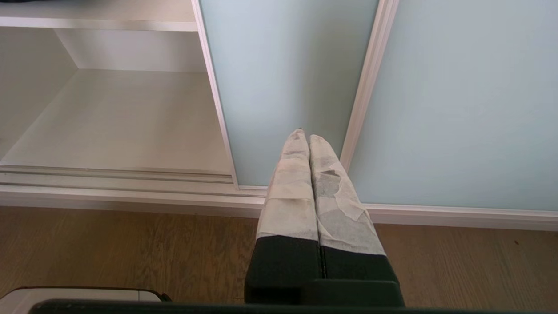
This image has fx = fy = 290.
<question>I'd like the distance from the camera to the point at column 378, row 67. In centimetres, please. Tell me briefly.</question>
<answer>Approximately 44.0 cm.</answer>
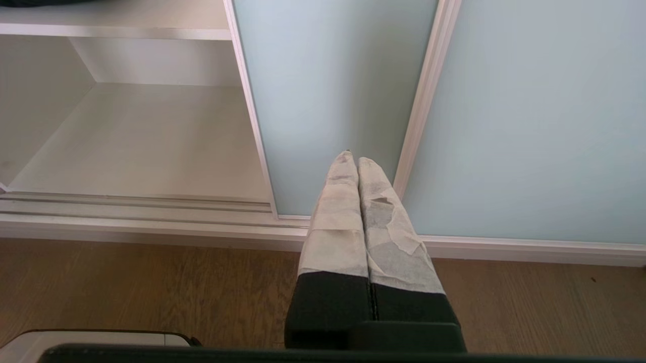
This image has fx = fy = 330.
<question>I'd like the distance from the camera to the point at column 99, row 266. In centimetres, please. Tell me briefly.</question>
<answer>Approximately 80.4 cm.</answer>
